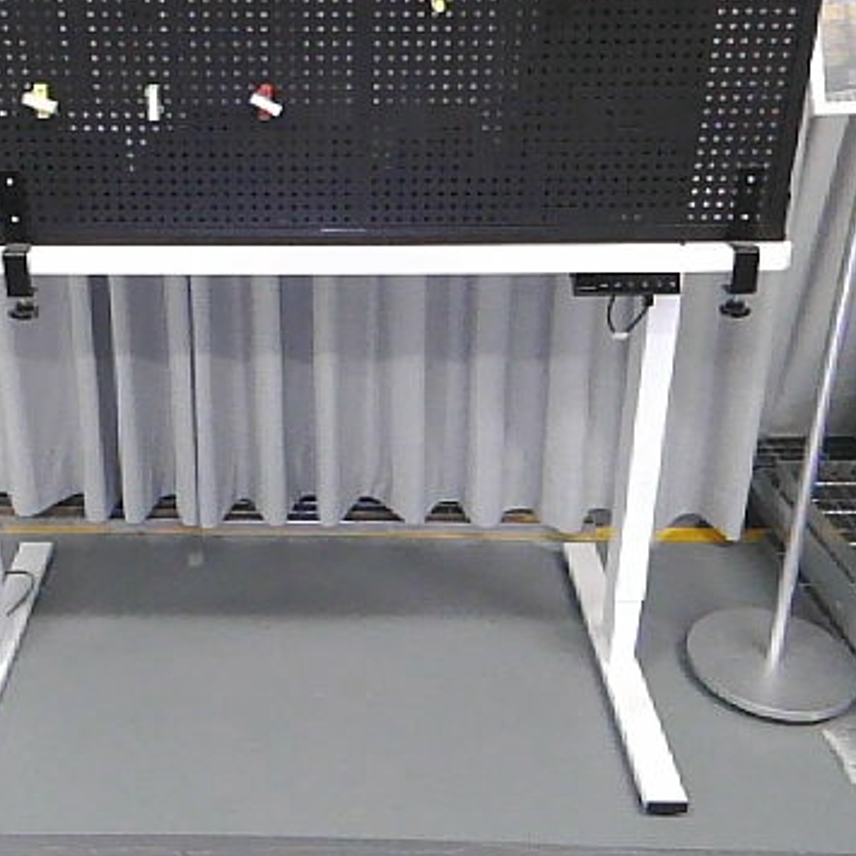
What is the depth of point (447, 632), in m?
2.100
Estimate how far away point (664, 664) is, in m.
2.063
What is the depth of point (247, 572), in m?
2.269
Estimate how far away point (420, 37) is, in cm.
131.2
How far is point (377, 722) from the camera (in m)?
1.921
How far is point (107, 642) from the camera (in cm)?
212.4
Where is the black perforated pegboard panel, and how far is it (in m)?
(177, 37), 1.320 m
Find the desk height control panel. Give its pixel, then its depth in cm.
(604, 280), 139.8 cm
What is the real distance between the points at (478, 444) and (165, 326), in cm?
63.9
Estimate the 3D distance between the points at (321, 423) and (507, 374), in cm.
36.4
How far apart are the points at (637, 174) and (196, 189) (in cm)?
52.0
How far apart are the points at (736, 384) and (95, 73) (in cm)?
139.3
